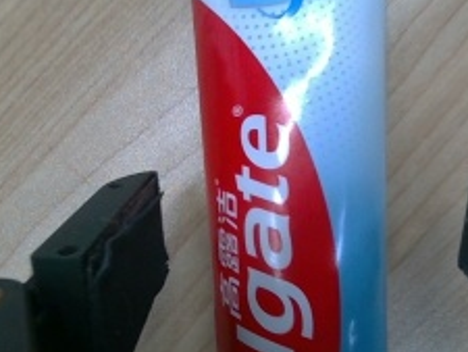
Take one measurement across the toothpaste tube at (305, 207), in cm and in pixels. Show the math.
Actual size ≈ 3.4 cm
Edge pixels: (212, 208), (384, 207)
Apparent size = √((384 - 212)² + (208 - 207)²) = 172 px
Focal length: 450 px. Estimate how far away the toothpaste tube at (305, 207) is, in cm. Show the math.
Depth = focal length × actual size / apparent size = 450 × 3.4 / 172 = 8.9 cm
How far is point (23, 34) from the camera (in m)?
0.114
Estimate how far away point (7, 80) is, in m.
0.114
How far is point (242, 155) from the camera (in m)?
0.085
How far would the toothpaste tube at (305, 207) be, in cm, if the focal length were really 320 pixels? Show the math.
Depth = focal length × actual size / apparent size = 320 × 3.4 / 172 = 6.3 cm
